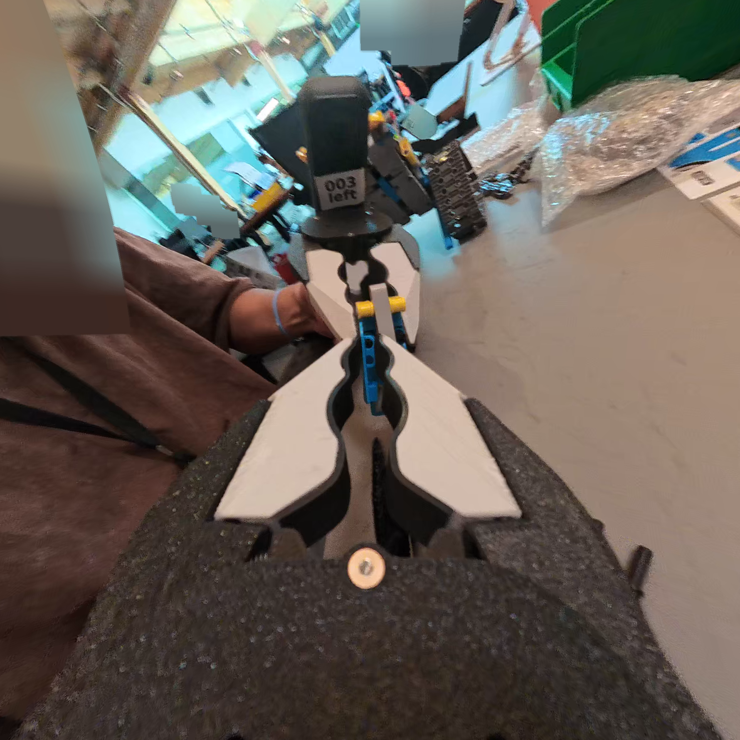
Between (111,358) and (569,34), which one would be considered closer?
(111,358)

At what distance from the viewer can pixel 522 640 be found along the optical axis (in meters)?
0.044

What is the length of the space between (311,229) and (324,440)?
0.205 metres

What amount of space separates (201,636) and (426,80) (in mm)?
3272

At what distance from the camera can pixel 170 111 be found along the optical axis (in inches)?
194.76

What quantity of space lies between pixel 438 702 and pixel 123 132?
7090mm

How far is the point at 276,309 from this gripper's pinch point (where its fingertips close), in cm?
27.3

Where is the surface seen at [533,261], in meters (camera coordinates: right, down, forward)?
(0.141, -0.094, 0.268)

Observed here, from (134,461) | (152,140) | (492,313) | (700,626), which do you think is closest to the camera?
(700,626)

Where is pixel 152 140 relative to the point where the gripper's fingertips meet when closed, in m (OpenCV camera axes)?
(-3.446, -3.608, 4.758)

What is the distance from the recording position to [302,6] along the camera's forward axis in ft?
15.941

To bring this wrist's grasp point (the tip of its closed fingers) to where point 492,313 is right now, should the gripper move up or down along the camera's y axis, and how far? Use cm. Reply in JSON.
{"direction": "up", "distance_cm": 3.2}

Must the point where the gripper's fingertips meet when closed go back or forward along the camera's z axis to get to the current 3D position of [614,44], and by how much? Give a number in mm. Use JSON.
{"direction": "forward", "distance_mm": 117}

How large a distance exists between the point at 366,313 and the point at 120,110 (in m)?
6.805

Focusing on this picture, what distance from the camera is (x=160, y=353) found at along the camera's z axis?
353 mm

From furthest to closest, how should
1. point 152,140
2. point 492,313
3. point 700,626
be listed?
point 152,140, point 492,313, point 700,626

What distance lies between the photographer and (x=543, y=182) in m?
0.294

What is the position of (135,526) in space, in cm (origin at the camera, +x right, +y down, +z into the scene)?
(-20.2, 13.5, 26.7)

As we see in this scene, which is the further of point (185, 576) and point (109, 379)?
point (109, 379)

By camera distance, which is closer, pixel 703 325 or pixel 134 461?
pixel 703 325

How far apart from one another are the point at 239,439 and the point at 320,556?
0.164m

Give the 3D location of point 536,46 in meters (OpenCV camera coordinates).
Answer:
(0.383, -0.745, 0.714)

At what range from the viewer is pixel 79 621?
0.223m

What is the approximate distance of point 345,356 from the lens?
0.380 feet

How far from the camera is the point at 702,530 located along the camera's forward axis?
0.382 feet

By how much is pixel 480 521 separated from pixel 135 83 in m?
6.676

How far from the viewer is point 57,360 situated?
278mm
